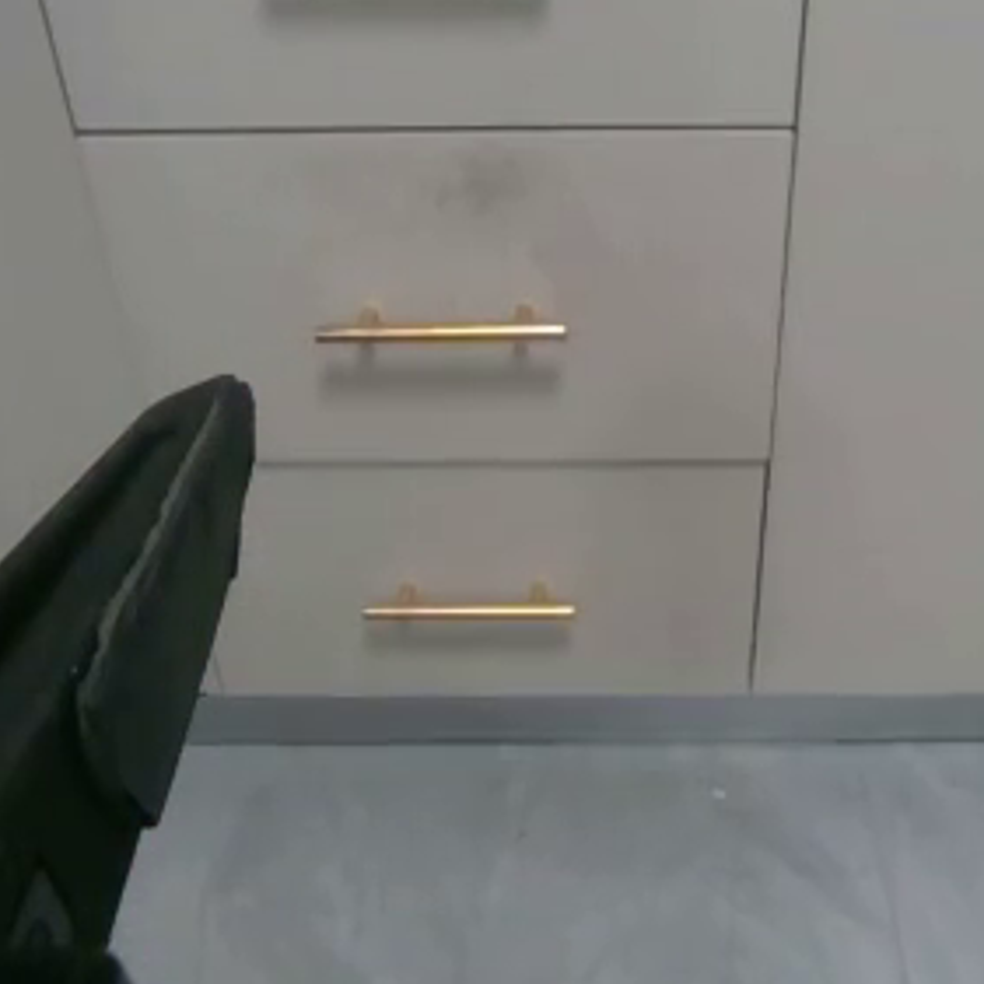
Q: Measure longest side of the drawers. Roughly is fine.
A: 40 cm.
